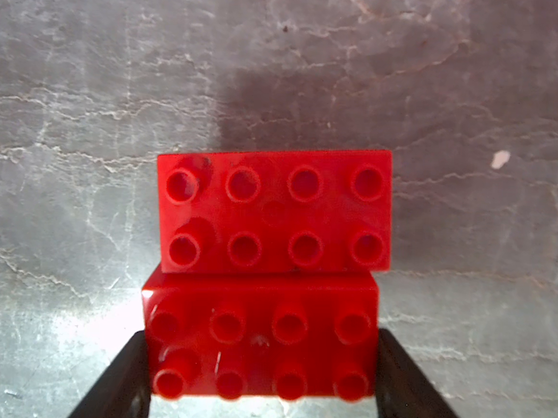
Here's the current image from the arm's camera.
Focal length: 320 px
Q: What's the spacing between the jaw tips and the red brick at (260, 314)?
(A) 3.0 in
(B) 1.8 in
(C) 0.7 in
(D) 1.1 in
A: C
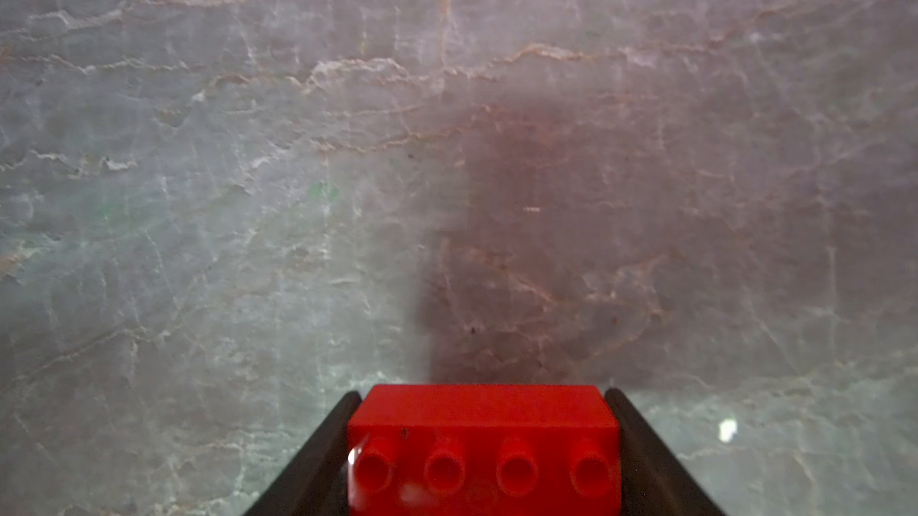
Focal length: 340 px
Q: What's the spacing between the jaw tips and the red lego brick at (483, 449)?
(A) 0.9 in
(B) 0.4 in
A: A
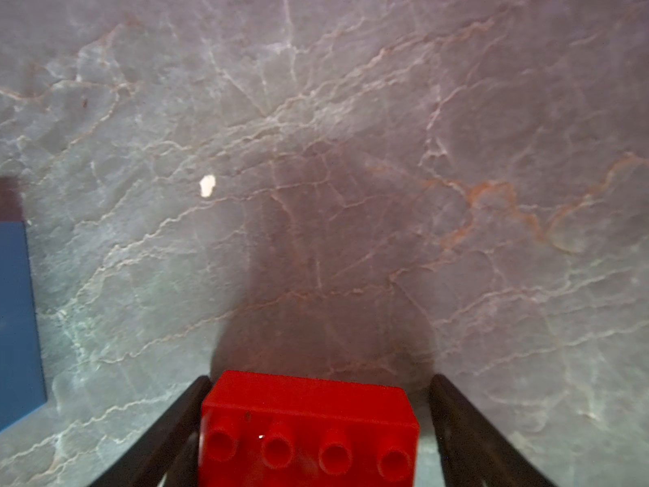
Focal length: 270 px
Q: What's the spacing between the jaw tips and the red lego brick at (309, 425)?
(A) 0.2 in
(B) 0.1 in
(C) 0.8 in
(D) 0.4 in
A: C
